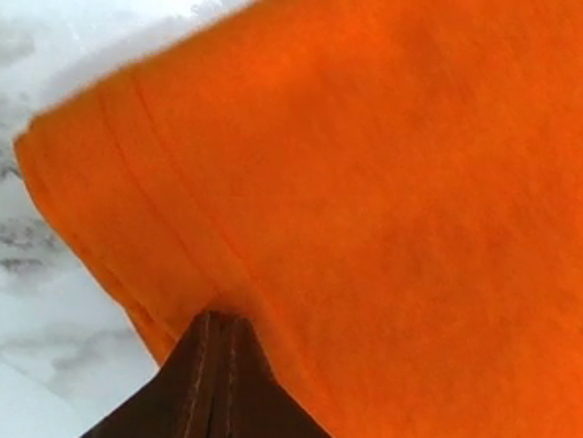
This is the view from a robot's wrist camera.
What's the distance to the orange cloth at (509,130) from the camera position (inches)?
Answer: Depth: 5.3 in.
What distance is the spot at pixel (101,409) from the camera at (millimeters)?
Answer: Around 170 mm.
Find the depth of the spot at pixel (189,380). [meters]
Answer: Maybe 0.107 m.
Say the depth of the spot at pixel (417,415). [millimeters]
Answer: I'd say 154 mm.
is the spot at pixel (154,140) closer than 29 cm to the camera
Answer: Yep.
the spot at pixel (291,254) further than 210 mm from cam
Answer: Nope.
